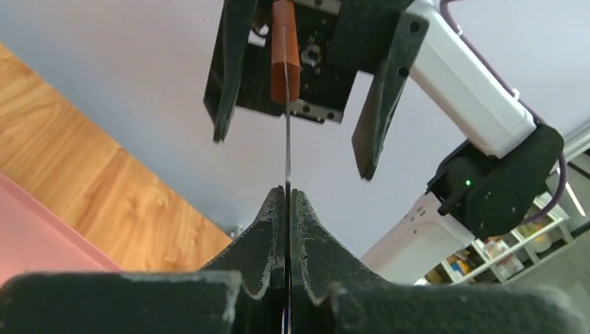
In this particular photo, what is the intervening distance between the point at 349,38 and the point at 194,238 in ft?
1.497

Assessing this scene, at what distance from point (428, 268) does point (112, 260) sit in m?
0.355

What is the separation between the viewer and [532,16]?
2.182 feet

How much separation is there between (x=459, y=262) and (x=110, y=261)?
4.461m

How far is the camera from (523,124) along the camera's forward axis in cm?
39.6

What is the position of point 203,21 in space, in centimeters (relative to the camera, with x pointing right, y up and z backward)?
(-14.2, 22.5, -62.1)

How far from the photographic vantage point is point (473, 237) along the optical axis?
1.443 feet

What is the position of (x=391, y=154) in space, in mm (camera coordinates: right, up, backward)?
(181, 24, -770)

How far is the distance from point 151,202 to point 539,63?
0.689 m

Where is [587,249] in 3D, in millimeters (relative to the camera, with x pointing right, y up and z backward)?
(2865, -805, -4023)

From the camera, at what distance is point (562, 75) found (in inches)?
28.49

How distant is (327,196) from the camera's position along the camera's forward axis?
0.807 meters

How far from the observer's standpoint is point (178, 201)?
67.8 centimetres

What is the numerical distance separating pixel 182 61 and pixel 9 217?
346 millimetres

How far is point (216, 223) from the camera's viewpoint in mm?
798

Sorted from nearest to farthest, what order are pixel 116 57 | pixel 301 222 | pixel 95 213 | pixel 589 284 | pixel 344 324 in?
pixel 344 324 → pixel 301 222 → pixel 95 213 → pixel 116 57 → pixel 589 284

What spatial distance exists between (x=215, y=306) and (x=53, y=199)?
497mm

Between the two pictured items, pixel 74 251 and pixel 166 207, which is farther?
pixel 166 207

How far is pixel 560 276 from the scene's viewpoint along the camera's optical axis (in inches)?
158.37

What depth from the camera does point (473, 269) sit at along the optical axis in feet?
14.075

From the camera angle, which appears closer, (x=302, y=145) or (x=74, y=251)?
(x=74, y=251)

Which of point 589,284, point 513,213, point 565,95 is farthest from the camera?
point 589,284

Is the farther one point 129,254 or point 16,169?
point 129,254
